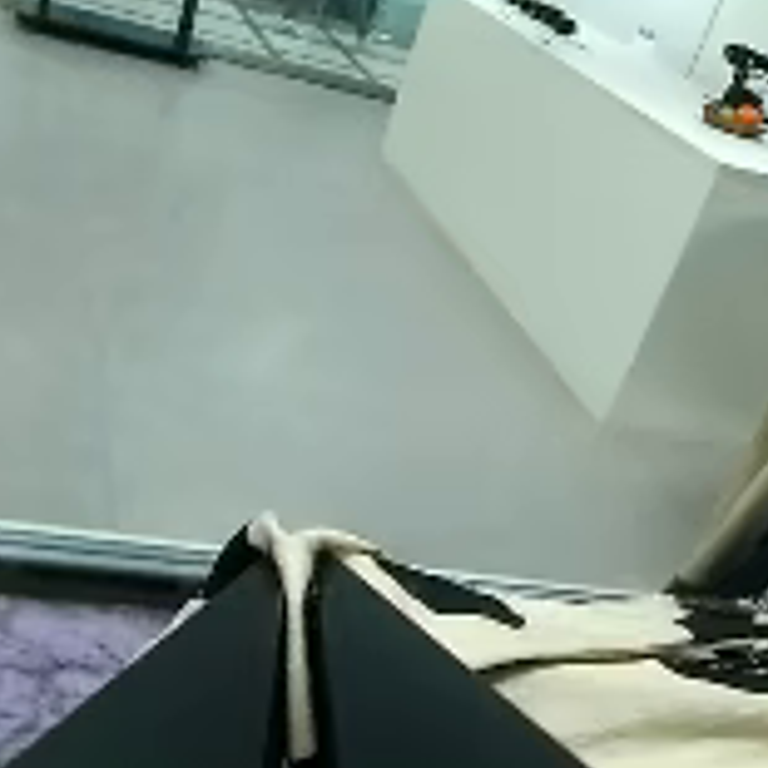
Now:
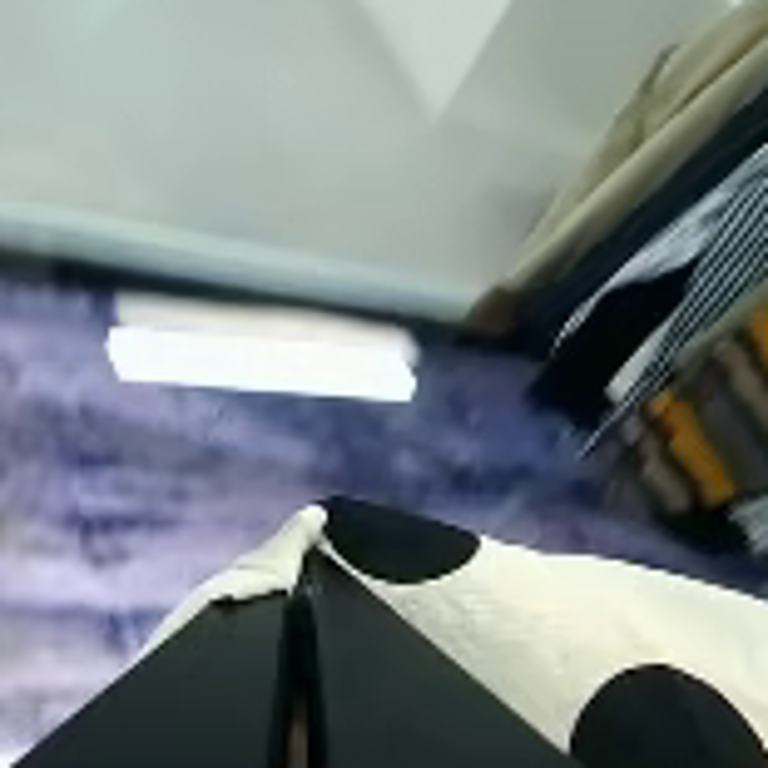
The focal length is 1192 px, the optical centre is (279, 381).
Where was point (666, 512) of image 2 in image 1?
out of view
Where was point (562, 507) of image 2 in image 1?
out of view
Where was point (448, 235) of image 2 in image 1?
[622, 528]
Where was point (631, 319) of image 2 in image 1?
out of view
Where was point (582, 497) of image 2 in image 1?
out of view
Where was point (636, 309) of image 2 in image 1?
out of view
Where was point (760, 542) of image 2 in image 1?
out of view
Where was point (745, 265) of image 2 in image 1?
out of view
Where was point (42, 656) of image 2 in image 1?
out of view
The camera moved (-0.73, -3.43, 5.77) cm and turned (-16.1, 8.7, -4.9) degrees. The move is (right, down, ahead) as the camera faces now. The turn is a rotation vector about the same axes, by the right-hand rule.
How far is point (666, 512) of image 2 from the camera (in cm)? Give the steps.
Match in image 1: out of view, so can't triangulate
Depth by eye ≈ 115.8 cm
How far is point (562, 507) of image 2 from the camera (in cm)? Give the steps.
Match in image 1: out of view, so can't triangulate
Depth by eye ≈ 108.7 cm
